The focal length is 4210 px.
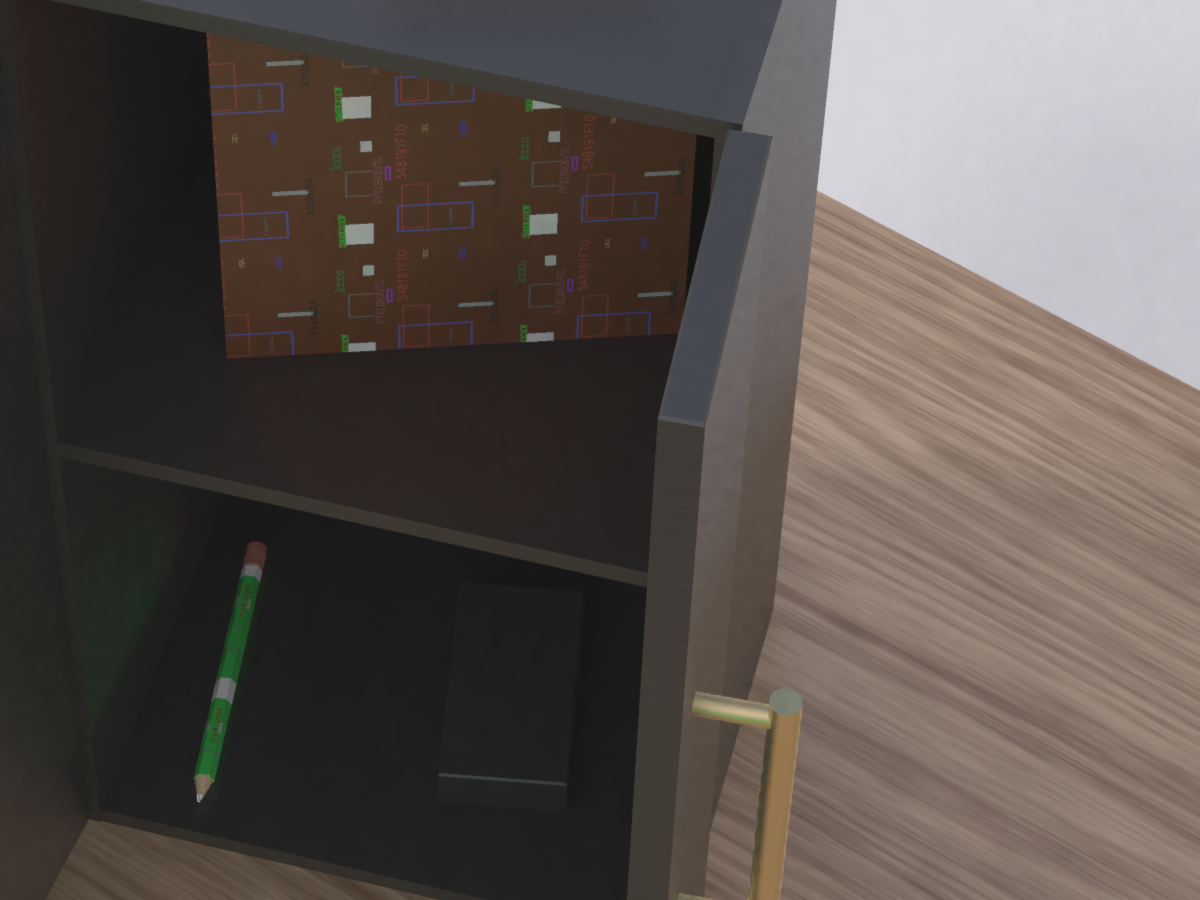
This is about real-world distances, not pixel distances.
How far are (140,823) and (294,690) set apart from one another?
0.288ft

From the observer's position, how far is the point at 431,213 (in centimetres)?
148.9

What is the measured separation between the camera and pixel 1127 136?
2903mm

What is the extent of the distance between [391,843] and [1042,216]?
1.262 m

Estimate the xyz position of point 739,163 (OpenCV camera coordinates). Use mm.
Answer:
(43, -88, 1287)

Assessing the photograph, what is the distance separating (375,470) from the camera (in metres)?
1.511

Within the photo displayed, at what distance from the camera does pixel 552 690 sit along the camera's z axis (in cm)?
171.9

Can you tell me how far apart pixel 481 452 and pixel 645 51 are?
0.245 m

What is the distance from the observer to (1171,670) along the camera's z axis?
1.770 meters

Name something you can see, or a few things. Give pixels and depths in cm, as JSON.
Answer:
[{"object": "pencil", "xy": [229, 667], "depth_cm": 173.6}]

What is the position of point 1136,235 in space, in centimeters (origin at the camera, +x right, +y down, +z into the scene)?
(36.3, -14.5, 284.7)

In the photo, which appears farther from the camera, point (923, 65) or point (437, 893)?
point (923, 65)

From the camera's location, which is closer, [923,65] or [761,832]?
[761,832]

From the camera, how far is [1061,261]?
2.830 metres

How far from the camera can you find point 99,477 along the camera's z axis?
158.4 cm

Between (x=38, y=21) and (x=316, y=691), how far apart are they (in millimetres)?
440

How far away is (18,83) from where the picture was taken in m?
1.369

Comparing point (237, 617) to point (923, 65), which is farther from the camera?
point (923, 65)
